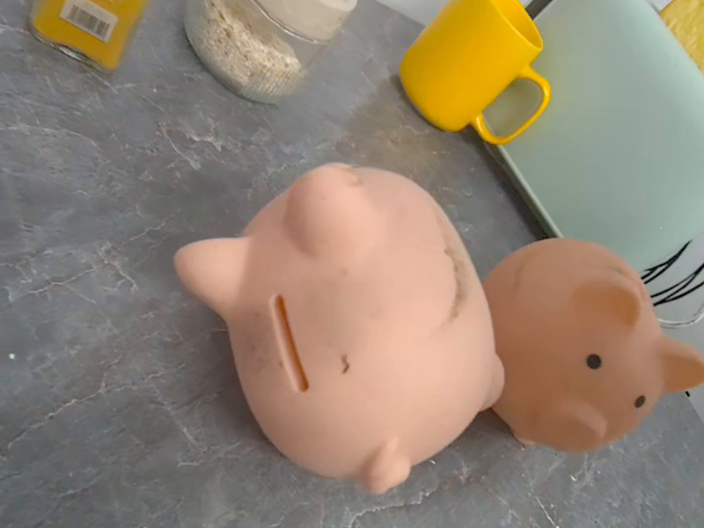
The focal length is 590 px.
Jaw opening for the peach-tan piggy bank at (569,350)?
That'd be about 9.9 cm.
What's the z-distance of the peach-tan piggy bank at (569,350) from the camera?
That's 29.5 cm.
